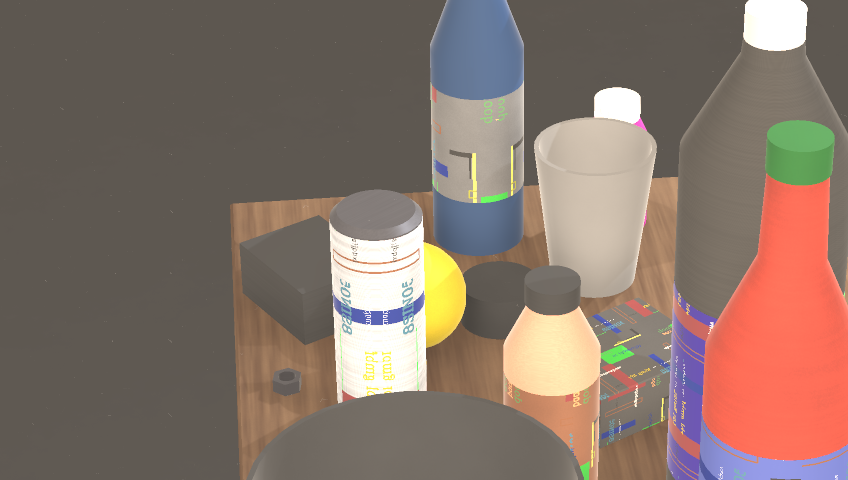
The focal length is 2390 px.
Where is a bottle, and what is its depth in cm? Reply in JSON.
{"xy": [556, 363], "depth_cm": 127.0}
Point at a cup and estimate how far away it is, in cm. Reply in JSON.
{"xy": [595, 204], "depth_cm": 147.3}
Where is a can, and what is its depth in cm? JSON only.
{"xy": [378, 294], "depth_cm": 135.0}
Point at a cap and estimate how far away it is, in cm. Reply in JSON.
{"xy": [493, 298], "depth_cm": 146.9}
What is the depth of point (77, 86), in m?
3.613
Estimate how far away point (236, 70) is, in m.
3.649
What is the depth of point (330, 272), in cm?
147.9
